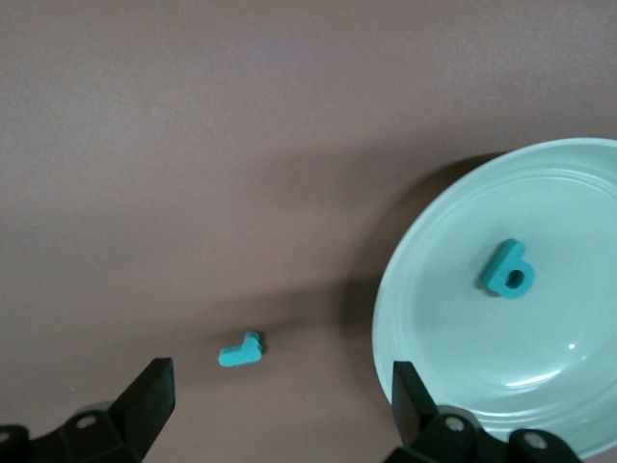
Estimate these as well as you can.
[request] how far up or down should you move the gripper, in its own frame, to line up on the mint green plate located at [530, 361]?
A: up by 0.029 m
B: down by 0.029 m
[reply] B: down by 0.029 m
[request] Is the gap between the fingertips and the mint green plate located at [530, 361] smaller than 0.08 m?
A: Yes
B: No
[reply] B: No
